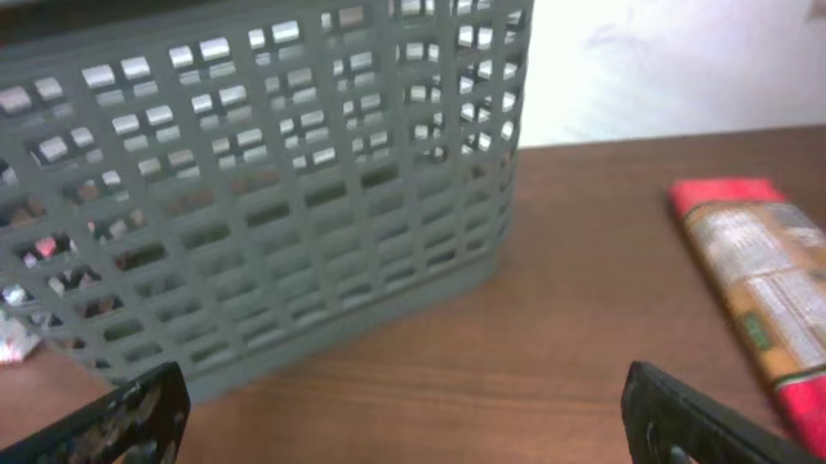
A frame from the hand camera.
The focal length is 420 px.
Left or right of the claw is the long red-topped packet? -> Relative to my fingers, the long red-topped packet is on my right.
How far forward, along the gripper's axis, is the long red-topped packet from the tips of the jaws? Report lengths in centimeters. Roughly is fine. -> Measured along the approach axis, the fingertips are short of the long red-topped packet by 22 centimeters.
